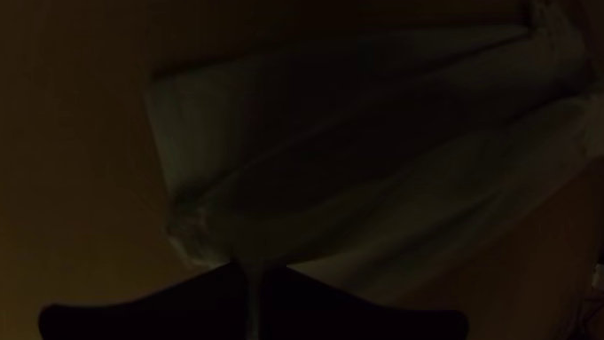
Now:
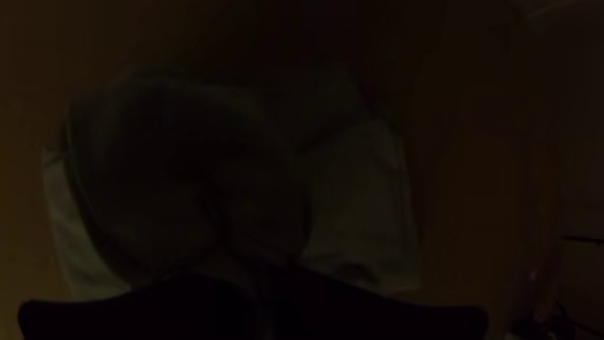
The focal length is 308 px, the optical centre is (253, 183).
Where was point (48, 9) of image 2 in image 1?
out of view
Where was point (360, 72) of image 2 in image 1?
[486, 1]
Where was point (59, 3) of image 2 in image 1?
out of view
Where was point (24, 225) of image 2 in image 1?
[162, 176]
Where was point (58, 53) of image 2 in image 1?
out of view
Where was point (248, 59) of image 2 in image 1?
out of view
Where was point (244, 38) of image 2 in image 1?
out of view
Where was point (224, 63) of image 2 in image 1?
out of view
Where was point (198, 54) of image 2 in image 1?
out of view
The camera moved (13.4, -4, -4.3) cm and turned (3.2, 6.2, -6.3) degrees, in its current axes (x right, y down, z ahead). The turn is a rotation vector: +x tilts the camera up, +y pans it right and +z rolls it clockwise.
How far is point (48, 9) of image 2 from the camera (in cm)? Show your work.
In image 1: out of view, so can't triangulate
Depth by eye ≈ 22.2 cm
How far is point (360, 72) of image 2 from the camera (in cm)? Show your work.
In image 1: (486, 1)
Lens distortion: too large to triangulate
Depth by eye ≈ 29.2 cm
